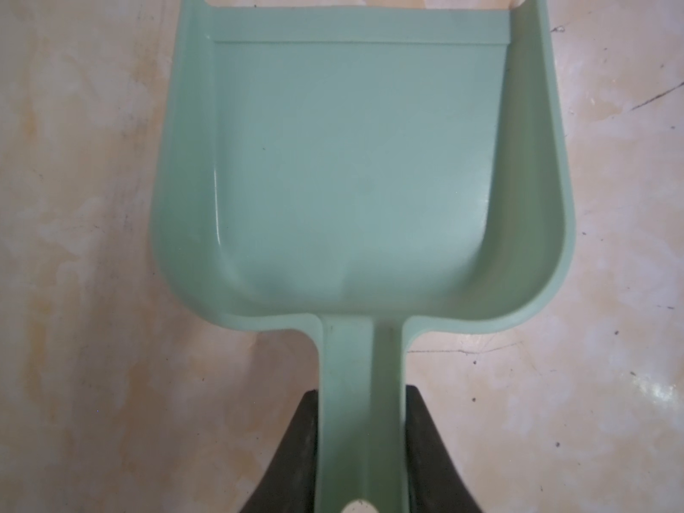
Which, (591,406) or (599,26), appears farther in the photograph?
(591,406)

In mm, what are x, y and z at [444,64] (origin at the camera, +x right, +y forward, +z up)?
(46, 122, 79)

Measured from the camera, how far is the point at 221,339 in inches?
5.61

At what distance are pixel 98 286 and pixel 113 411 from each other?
5.8cm

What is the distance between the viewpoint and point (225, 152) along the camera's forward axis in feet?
0.418

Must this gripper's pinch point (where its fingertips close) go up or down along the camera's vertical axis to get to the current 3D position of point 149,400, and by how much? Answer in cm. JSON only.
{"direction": "down", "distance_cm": 1.8}

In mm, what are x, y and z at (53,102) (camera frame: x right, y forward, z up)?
(-129, 132, 65)

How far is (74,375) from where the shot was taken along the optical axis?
0.486 feet

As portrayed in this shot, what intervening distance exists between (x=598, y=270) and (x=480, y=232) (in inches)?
2.54

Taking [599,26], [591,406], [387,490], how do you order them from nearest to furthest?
[387,490] → [599,26] → [591,406]

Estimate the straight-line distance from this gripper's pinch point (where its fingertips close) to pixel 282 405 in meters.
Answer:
0.063

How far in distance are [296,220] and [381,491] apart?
0.299 feet

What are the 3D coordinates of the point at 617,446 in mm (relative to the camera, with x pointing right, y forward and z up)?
(139, 141, -89)

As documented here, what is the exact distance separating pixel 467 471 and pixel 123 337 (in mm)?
180

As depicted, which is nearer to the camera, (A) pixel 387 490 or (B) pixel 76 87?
(A) pixel 387 490

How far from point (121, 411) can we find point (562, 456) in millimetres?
221

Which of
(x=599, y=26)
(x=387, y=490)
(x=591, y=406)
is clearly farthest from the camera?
(x=591, y=406)

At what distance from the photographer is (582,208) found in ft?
0.417

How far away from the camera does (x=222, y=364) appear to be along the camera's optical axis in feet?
0.472

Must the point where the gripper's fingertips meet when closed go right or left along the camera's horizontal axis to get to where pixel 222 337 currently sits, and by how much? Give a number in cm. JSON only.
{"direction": "left", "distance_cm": 6.0}

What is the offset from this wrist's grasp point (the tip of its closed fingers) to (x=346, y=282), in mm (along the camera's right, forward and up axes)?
(-2, 26, 38)

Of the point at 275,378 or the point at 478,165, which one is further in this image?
the point at 275,378

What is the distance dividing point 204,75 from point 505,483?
23.1 centimetres

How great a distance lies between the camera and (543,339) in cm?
13.6

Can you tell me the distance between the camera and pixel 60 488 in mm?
156

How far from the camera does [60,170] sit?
136 millimetres

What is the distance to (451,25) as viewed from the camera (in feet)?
0.393
